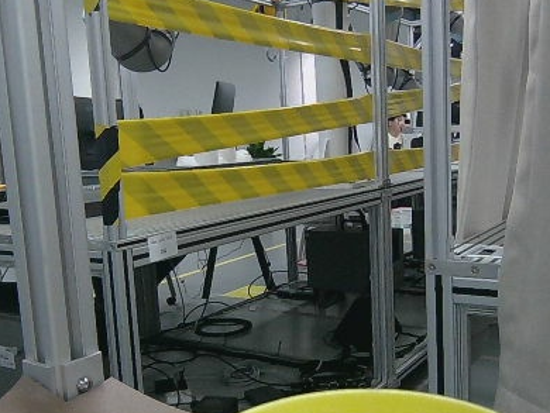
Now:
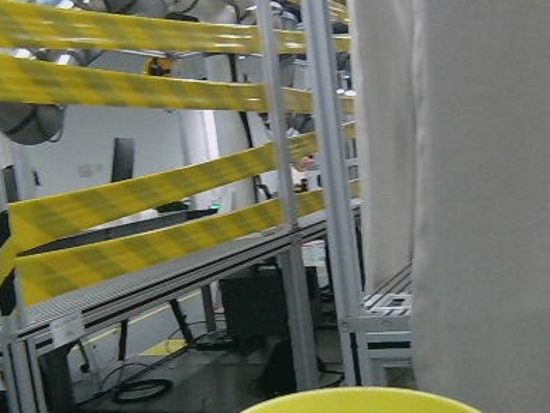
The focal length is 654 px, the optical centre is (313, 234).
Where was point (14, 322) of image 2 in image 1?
[115, 232]
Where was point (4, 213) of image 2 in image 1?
[114, 128]
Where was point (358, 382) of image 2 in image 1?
[437, 330]
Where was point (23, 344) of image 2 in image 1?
[121, 254]
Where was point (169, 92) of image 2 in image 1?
[275, 31]
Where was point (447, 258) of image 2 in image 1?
[546, 206]
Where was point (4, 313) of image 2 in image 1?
[107, 223]
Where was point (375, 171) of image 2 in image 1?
[478, 118]
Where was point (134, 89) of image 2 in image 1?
[242, 25]
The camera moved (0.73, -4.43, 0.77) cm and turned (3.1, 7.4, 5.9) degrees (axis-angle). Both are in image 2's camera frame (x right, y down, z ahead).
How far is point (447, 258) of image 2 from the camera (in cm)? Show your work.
Match in image 1: (546, 206)
Lens distortion: small
With the camera's turn undone = (546, 206) rotated by (-3.1, -7.4, -5.9) degrees = (452, 223)
Shift in y = 223 - 258 = -35 px
Pixels from centre = 223 - 234 = -11 px
Depth = (focal length * move down - pixels from centre * move ahead) / shift = (654 * (-4.43) - (-11) * 0.77) / (-35) = (-2897.22 - (-8.47)) / (-35) = -2888.75 / (-35) = 82.5 cm
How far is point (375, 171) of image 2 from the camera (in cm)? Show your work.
Match in image 1: (478, 118)
Lens distortion: small
With the camera's turn undone = (478, 118) rotated by (-3.1, -7.4, -5.9) degrees = (379, 145)
Shift in y = 145 - 171 = -26 px
Pixels from centre = 145 - 234 = -89 px
Depth = (focal length * move down - pixels from centre * move ahead) / shift = (654 * (-4.43) - (-89) * 0.77) / (-26) = (-2897.22 - (-68.53)) / (-26) = -2828.69 / (-26) = 108.8 cm
